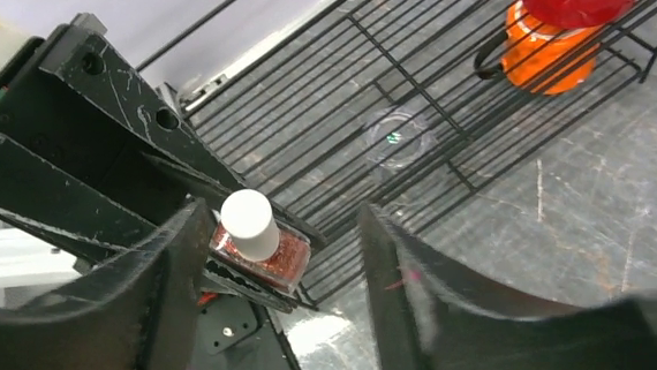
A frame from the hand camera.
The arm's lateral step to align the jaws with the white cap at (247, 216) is 1.1 centimeters to the left.
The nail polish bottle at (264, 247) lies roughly 1.3 centimeters from the fingertips.
